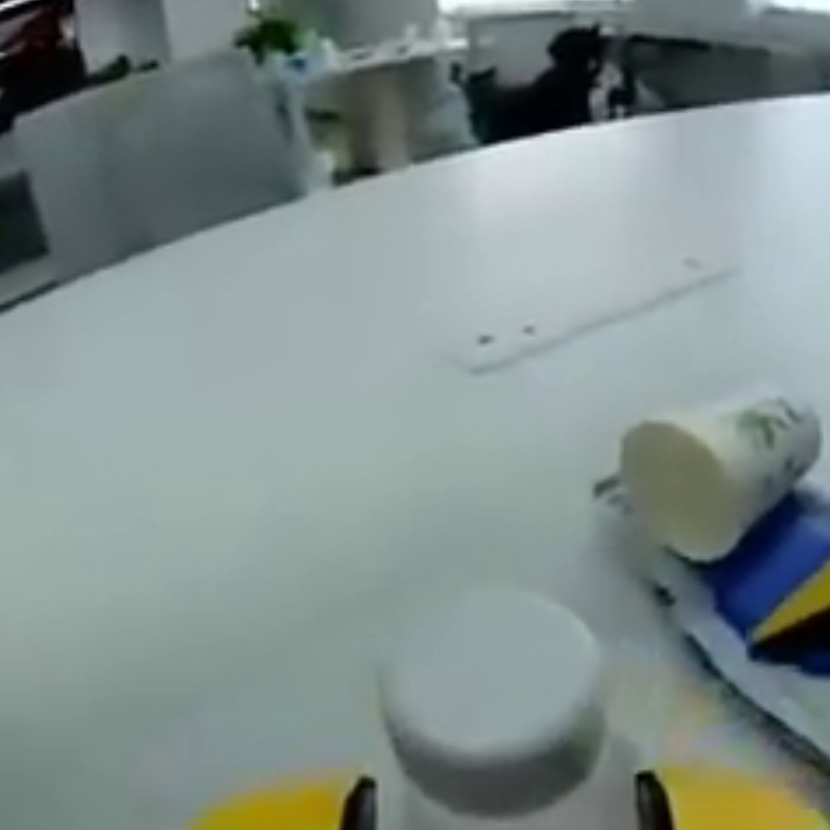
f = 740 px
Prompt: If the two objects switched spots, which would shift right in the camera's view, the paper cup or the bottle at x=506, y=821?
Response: The bottle.

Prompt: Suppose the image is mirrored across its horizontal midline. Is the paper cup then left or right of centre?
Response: Right.

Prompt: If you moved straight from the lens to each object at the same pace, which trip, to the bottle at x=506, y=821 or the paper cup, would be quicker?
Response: The bottle.

